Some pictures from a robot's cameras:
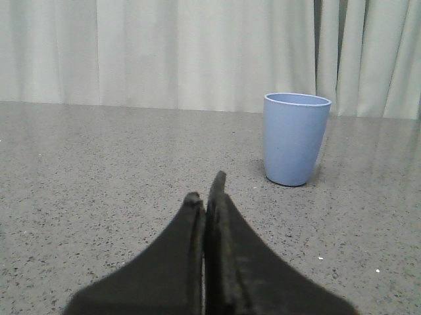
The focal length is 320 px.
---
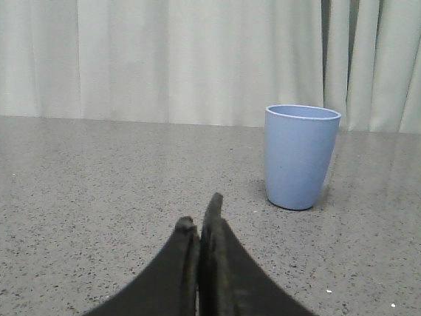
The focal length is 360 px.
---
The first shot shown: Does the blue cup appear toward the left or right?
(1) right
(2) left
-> 1
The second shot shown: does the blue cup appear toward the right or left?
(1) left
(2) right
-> 2
